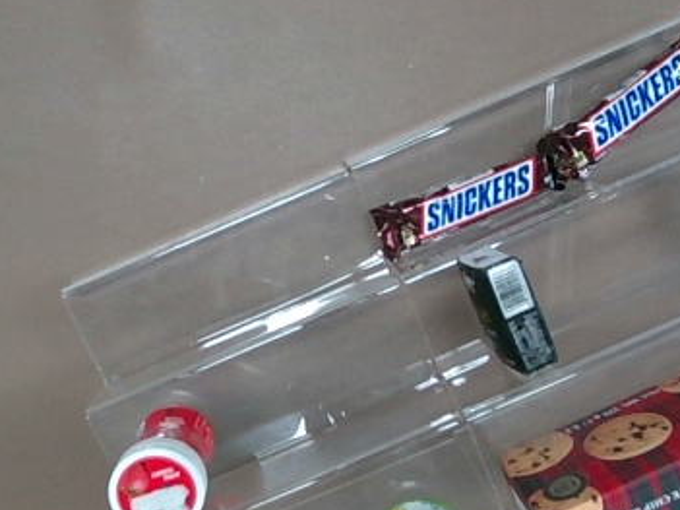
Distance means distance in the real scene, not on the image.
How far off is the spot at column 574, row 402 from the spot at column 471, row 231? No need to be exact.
Estimated: 15 centimetres.
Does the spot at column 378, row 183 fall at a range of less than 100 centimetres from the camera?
Yes
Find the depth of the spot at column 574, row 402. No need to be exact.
Looks like 47 centimetres.
